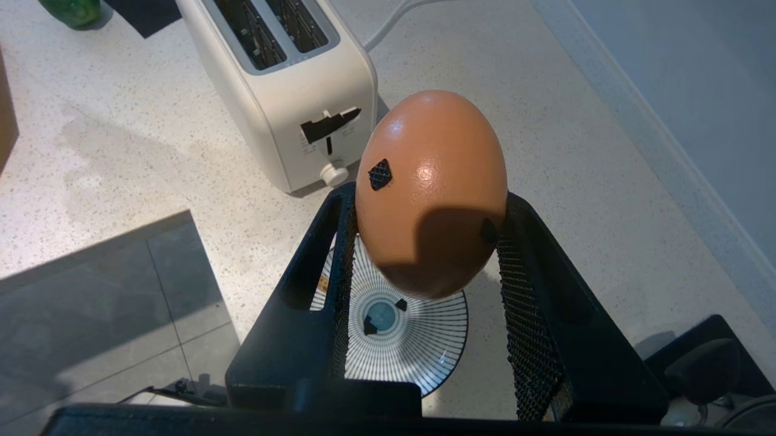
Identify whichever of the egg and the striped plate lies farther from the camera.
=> the striped plate
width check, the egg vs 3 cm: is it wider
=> yes
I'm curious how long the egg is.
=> 5.8 cm
